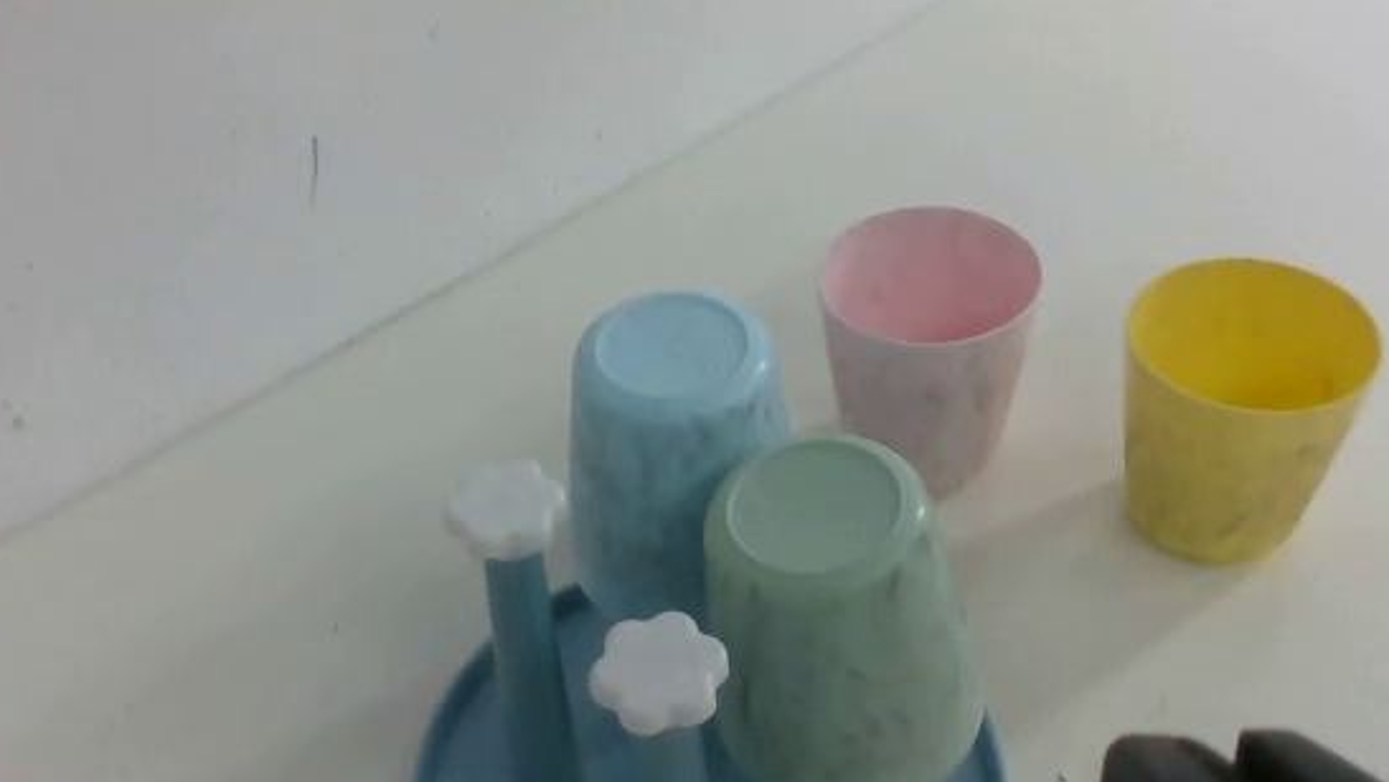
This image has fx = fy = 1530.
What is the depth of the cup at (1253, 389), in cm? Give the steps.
Real span ~ 10.1 cm
Edge pixels: (1253, 260), (1253, 557)
Span in the image = 557 - 260 = 297 px
Distance = focal length * real span / span in the image = 1530 * 10.1 / 297 = 52.0 cm
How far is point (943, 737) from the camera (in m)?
0.41
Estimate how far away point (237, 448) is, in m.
0.64
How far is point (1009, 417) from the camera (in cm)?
60.0
